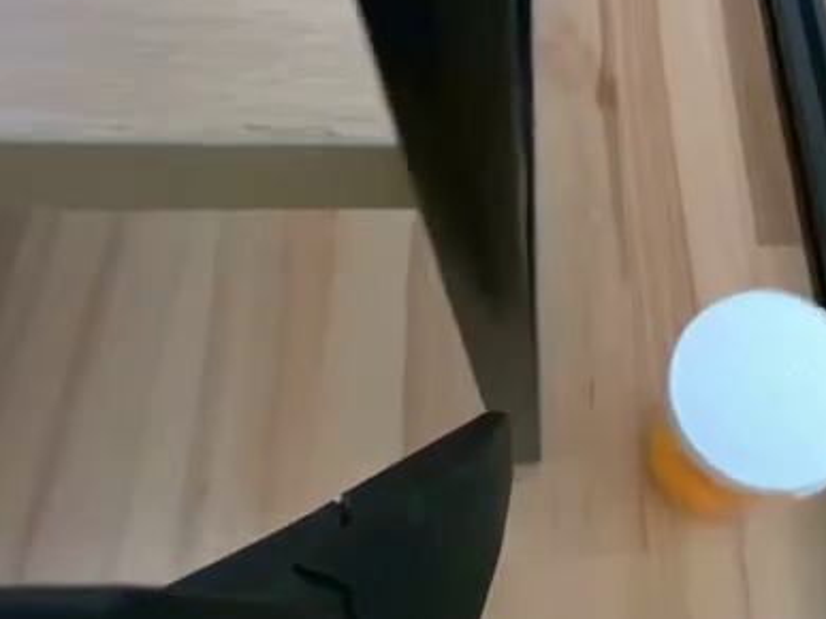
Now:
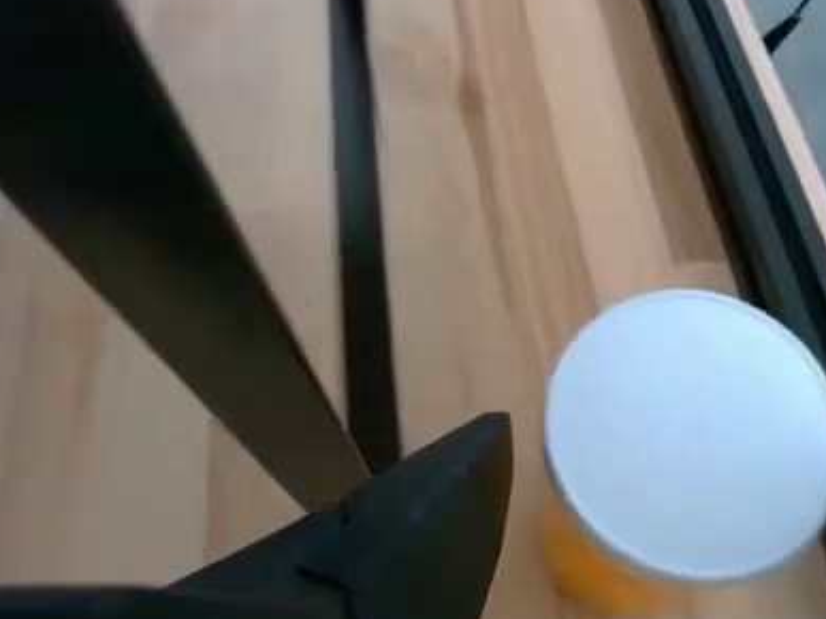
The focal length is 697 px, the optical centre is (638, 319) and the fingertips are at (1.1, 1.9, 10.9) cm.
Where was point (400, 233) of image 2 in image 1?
[546, 205]
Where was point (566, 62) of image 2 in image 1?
[688, 62]
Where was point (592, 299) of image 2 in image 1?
[690, 271]
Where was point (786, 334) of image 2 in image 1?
out of view
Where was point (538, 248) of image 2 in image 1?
[651, 225]
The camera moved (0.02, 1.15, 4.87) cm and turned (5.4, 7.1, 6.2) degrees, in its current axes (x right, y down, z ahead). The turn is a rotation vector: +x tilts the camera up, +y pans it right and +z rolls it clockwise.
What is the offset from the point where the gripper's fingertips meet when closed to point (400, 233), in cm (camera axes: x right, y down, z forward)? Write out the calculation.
In image 1: (546, 205)
Lens distortion: small
With the camera's turn undone = (546, 205) rotated by (-5.4, -7.1, -6.2) degrees = (449, 285)
Shift in y = 285 - 233 = 52 px
Pixels from centre = 285 - 319 = -34 px
Depth = (focal length * move down - pixels from centre * move ahead) / shift = (697 * 1.15 - (-34) * 4.87) / 52 = (801.55 - (-165.58)) / 52 = 967.13 / 52 = 18.6 cm
Right of the camera = (x - centre x) * depth / focal length = (400 - 638) * 18.6 / 697 = -6.4 cm
Down from the camera = (y - centre y) * depth / focal length = (233 - 319) * 18.6 / 697 = -2.3 cm
From the fingertips = (right, down, depth) - fingertips = (-6.4, -2.3, 18.6) - (1.1, 1.9, 10.9) = (-7.5, -4.2, 7.7) cm
If I closed now, would that point be between the fingertips? no
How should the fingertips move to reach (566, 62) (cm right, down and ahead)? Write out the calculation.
In image 1: (688, 62)
Lens distortion: small
With the camera's turn undone = (688, 62) rotated by (-5.4, -7.1, -6.2) degrees = (578, 135)
Shift in y = 135 - 62 = 73 px
Pixels from centre = 135 - 319 = -184 px
Depth = (focal length * move down - pixels from centre * move ahead) / shift = (697 * 1.15 - (-184) * 4.87) / 73 = (801.55 - (-896.08)) / 73 = 1697.63 / 73 = 23.3 cm
Right of the camera = (x - centre x) * depth / focal length = (566 - 638) * 23.3 / 697 = -2.4 cm
Down from the camera = (y - centre y) * depth / focal length = (62 - 319) * 23.3 / 697 = -8.6 cm
From the fingertips = (right, down, depth) - fingertips = (-2.4, -8.6, 23.3) - (1.1, 1.9, 10.9) = (-3.5, -10.5, 12.4) cm
If I closed now, would that point be between the fingertips? no
